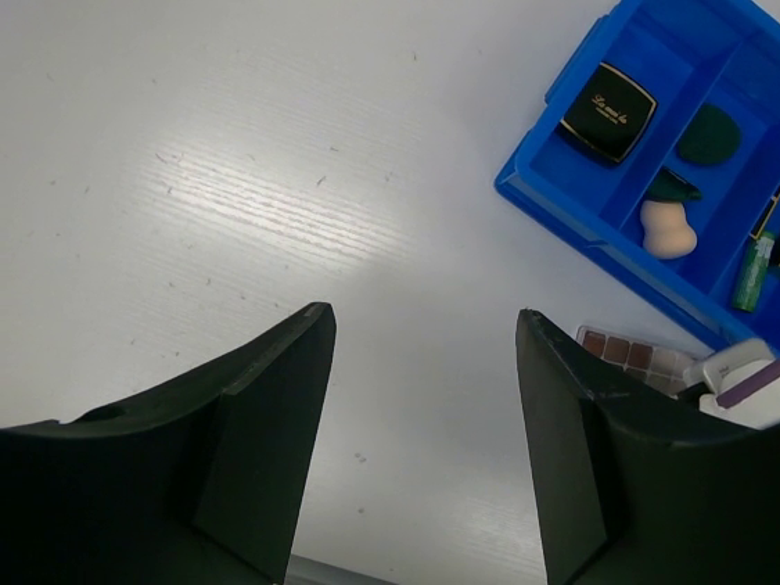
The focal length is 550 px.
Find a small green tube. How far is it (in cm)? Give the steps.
Position in the image: (755, 262)
Edges: (742, 309), (765, 232)
Size in pixels = √((765 - 742)² + (309 - 232)²) = 80 px
Real size ≈ 6.6 cm
Depth = focal length · real size / size in pixels = 550 · 6.6 / 80 = 45.4 cm
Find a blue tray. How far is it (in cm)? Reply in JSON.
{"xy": [685, 33], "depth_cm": 41.6}
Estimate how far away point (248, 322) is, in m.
0.40
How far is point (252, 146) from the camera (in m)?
0.40
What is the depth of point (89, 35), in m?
0.39
